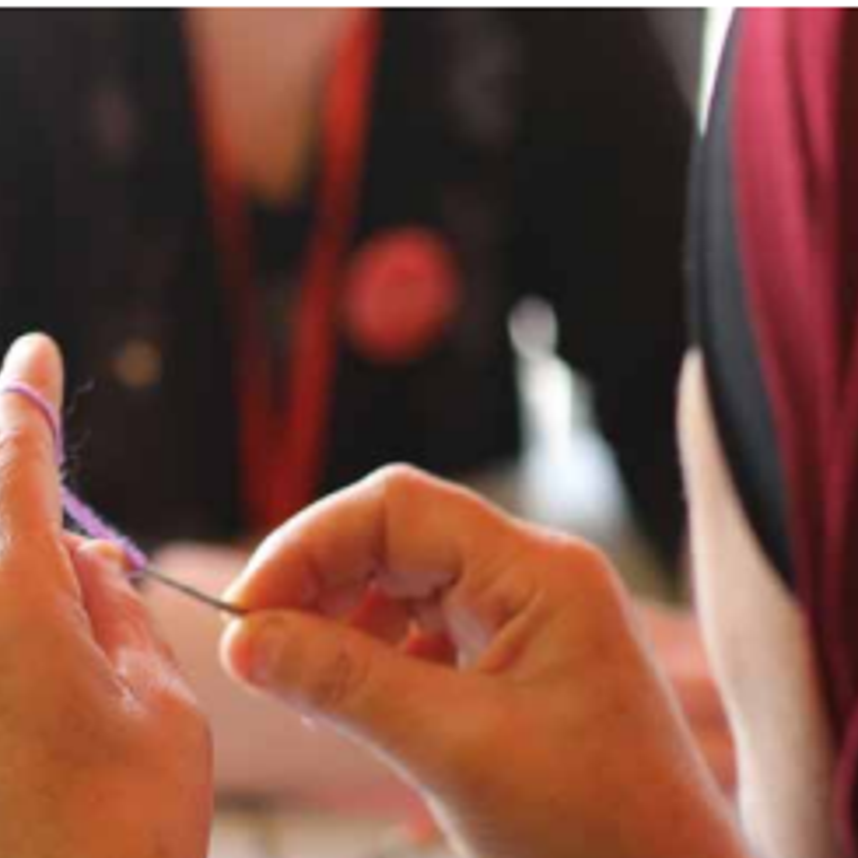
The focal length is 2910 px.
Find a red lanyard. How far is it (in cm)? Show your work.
Position in the image: (313, 355)
Edges: (264, 527), (358, 15)
Apparent size = sqrt((358 - 264)**2 + (527 - 15)**2) = 521 px
Physical size ~ 25.9 cm
Distance from the camera = focal length * physical size / apparent size = 2910 * 25.9 / 521 = 144.7 cm
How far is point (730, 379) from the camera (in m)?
1.06
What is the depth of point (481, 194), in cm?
152.3
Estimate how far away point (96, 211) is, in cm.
134.3
